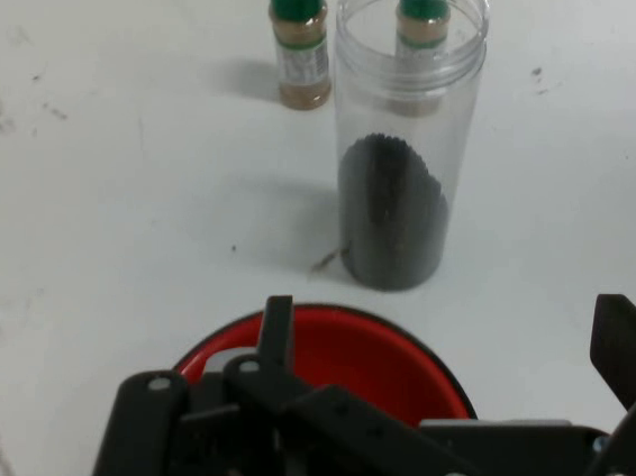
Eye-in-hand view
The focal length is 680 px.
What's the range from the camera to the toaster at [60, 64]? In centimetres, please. I'd need a view that shows the toaster, and this one doesn't.
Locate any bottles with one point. [296, 39]
